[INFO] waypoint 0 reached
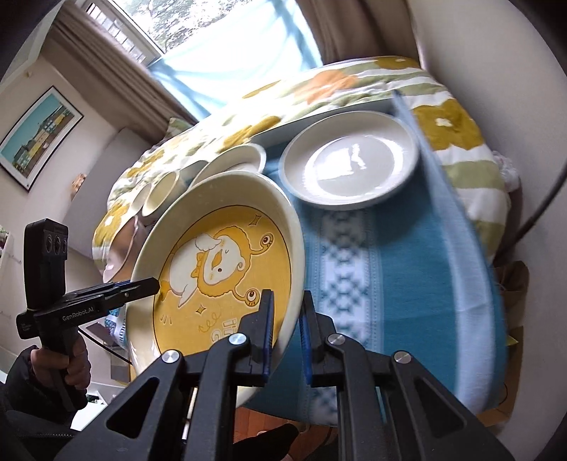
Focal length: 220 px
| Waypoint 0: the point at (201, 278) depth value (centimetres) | 18.1 |
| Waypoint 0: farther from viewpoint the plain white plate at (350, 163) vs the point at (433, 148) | point at (433, 148) |
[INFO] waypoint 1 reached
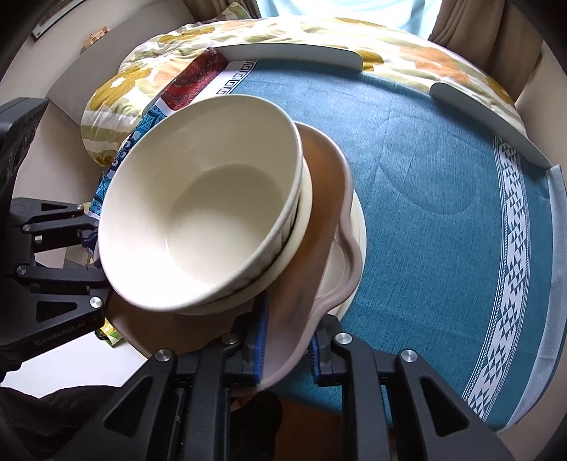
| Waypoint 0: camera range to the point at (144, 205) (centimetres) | 40.3 |
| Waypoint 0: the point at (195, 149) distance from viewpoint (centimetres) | 99.7 |
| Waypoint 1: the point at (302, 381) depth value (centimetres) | 14.5 |
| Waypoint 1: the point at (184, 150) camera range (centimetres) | 12.5 |
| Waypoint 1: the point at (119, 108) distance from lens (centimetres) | 51.3 |
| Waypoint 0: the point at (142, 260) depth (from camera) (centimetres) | 20.2 |
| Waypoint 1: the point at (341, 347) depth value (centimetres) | 7.2 |
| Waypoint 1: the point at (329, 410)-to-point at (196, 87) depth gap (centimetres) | 13.6 |
